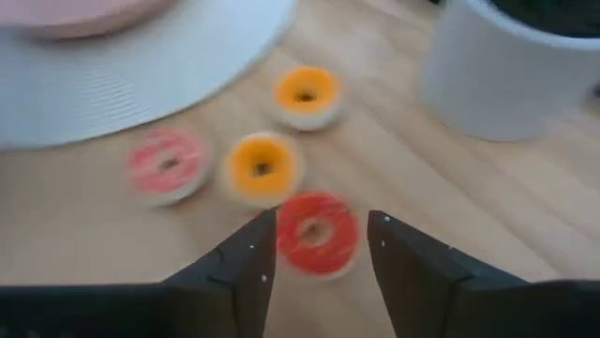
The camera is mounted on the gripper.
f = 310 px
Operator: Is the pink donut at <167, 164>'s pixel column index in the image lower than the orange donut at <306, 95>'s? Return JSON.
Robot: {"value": "yes"}
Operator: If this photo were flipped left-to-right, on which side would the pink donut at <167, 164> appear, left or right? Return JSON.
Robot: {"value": "right"}
